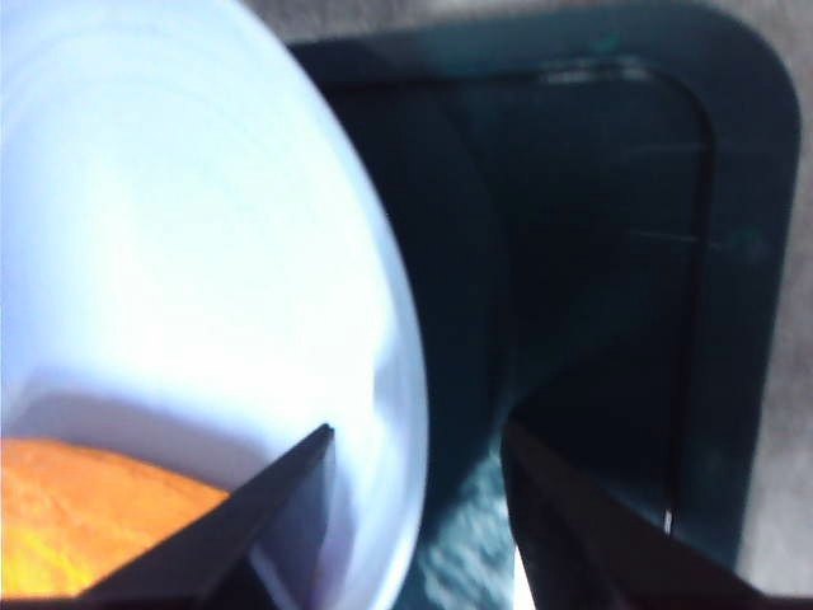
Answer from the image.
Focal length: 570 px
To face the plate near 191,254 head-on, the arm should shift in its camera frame up.
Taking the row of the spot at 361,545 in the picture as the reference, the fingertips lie above it.
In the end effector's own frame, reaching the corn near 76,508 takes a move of 8.8 centimetres to the left, 3.0 centimetres down and 1.4 centimetres forward.
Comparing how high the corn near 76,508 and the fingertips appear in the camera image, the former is lower.
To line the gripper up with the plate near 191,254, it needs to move 6.2 centimetres to the left.
